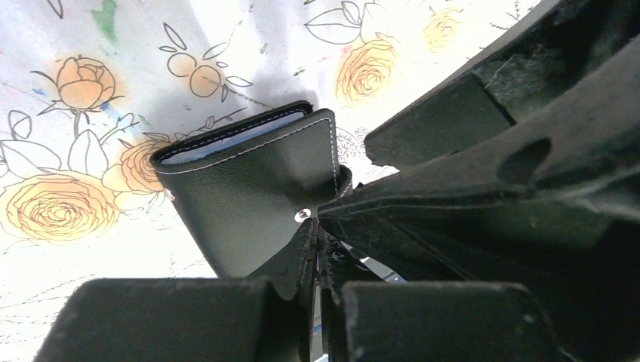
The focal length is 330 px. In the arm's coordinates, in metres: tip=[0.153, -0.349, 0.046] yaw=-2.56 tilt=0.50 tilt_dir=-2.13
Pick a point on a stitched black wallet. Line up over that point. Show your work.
Stitched black wallet: at (254, 173)
Where the gripper would land: (300, 201)
Gap right in the picture: about -0.021 m
Gap up in the picture: about 0.025 m
Picture right, in the arm's axes = (cos(yaw), sin(yaw)) = (cos(-2.56), sin(-2.56)) = (-0.836, -0.549)
Picture up, in the arm's axes = (-sin(yaw), cos(yaw)) = (0.549, -0.836)
Move = gap right * picture right + gap up * picture up = -0.021 * (-0.836, -0.549) + 0.025 * (0.549, -0.836) = (0.031, -0.009) m
Goal = tip + move = (0.153, -0.349) + (0.031, -0.009) = (0.184, -0.358) m
Length of the move = sqrt(0.031^2 + (-0.009)^2) = 0.032 m
Already lined up (within 0.02 m)? 0.032 >= 0.02, so no
